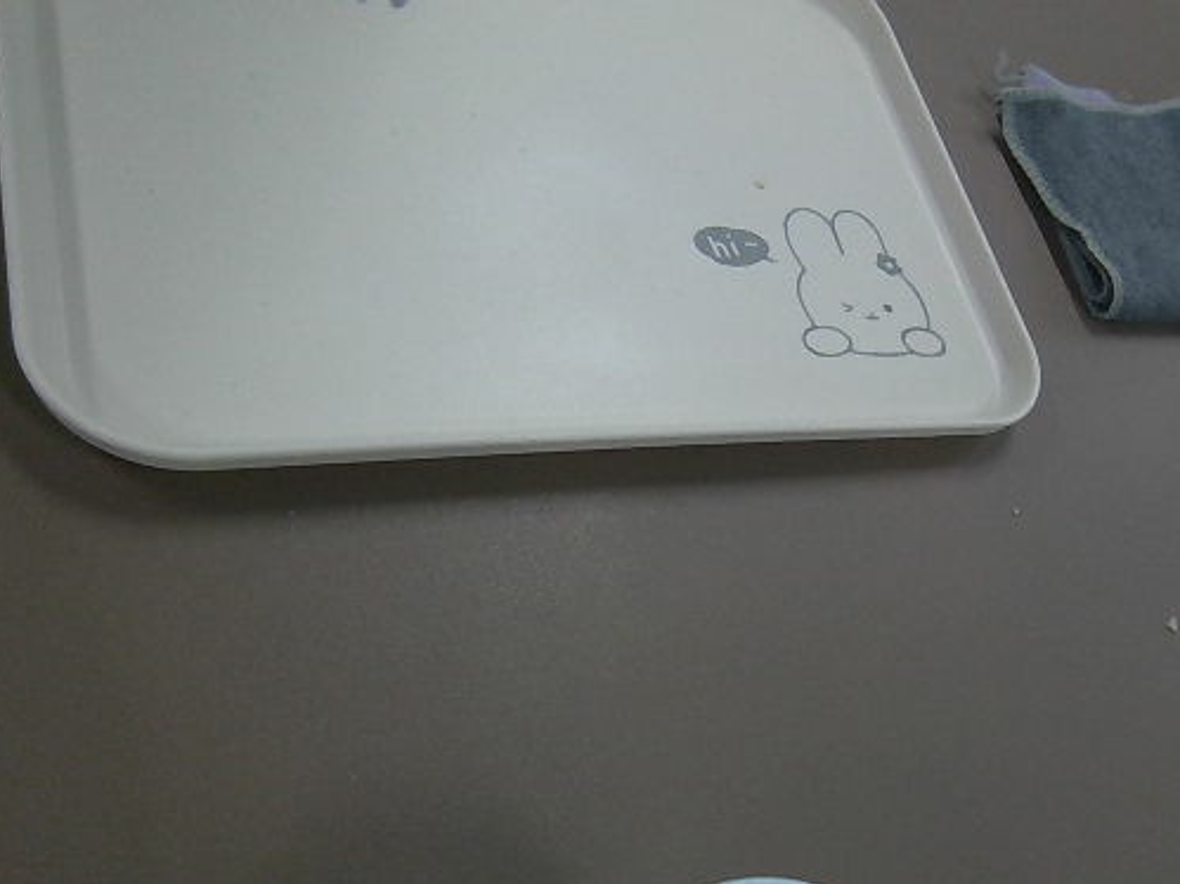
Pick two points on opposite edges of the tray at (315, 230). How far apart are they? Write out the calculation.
True span ≈ 31.0 cm
Edges: (8, 234), (980, 234)
Span in the image = 980 - 8 = 972 px
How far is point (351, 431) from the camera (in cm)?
27.7
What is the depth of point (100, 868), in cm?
21.6
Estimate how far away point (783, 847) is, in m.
0.28
